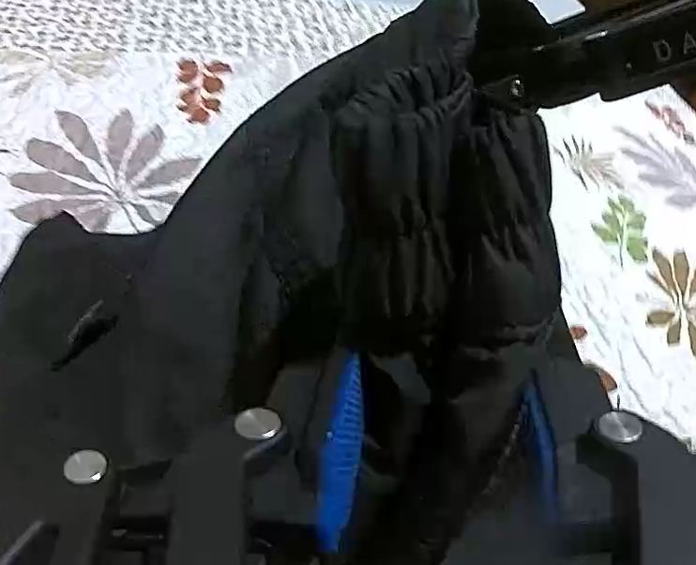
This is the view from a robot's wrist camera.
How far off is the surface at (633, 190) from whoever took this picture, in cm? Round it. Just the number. 54
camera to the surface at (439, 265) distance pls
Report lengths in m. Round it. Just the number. 0.11
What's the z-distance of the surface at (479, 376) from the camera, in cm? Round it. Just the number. 11
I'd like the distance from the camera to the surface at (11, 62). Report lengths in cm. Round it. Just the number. 50
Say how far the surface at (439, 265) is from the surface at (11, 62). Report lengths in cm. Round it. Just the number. 58
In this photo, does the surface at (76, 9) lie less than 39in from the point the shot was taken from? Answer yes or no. yes
